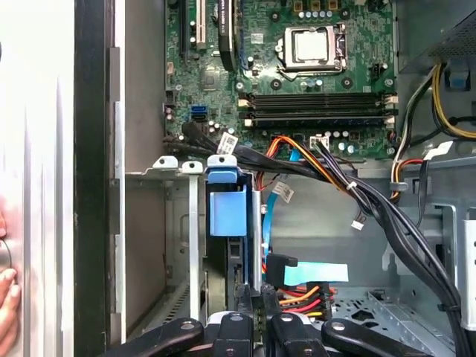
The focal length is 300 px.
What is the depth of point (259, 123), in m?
0.293
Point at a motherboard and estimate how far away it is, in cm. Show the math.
Location: (260, 70)
Edges: (166, 79), (394, 79)
Size in pixels = 394 - 166 = 228 px
Physical size ≈ 24.2 cm
Depth = focal length × physical size / size in pixels = 300 × 24.2 / 228 = 31.8 cm
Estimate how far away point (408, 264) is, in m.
0.201
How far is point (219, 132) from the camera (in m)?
0.314
